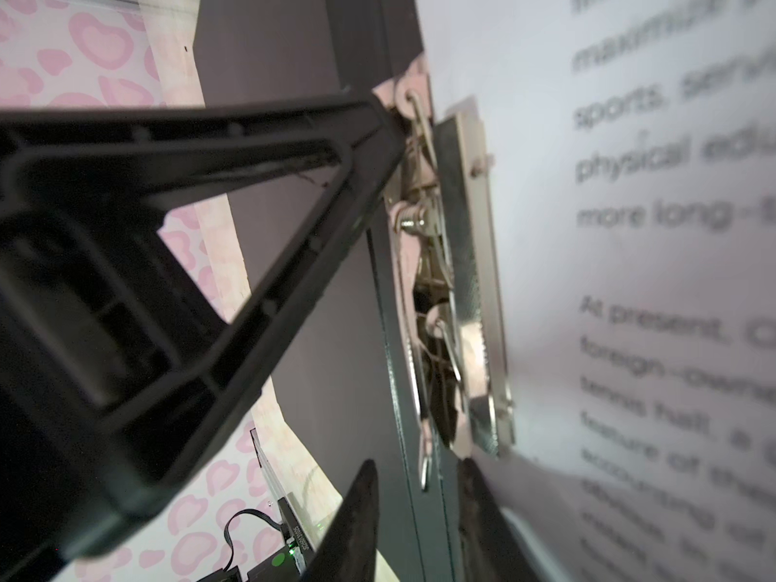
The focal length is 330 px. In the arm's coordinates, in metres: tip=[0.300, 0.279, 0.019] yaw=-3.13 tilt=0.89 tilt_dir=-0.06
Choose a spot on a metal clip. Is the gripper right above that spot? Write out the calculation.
Metal clip: pixel (462, 252)
Spot straight below the gripper: (431, 464)
Gap right in the picture: about 0.006 m
Gap up in the picture: about 0.063 m
Picture right, in the arm's axes = (cos(yaw), sin(yaw)) = (cos(-3.13), sin(-3.13)) = (-1.000, -0.012)
Picture up, in the arm's axes = (-sin(yaw), cos(yaw)) = (0.012, -1.000)
Move = gap right * picture right + gap up * picture up = 0.006 * (-1.000, -0.012) + 0.063 * (0.012, -1.000) = (-0.005, -0.063) m
Goal = tip + move = (0.300, 0.279) + (-0.005, -0.063) = (0.295, 0.216) m
Length of the move = sqrt((-0.005)^2 + (-0.063)^2) = 0.063 m
Lined up (within 0.02 m)? 0.063 >= 0.02, so no
